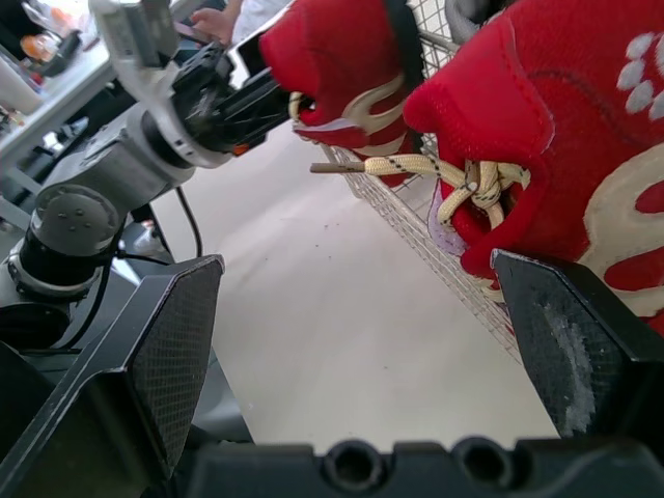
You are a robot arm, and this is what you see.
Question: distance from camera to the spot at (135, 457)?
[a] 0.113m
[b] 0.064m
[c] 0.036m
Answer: b

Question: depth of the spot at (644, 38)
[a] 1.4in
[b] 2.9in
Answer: b

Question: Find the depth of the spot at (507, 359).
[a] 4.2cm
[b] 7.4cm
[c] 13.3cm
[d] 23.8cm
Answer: d

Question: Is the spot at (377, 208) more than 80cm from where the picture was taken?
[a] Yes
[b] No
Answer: b

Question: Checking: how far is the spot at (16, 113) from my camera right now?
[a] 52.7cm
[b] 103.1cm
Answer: b

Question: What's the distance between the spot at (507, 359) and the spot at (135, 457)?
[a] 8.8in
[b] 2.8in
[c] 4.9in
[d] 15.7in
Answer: a

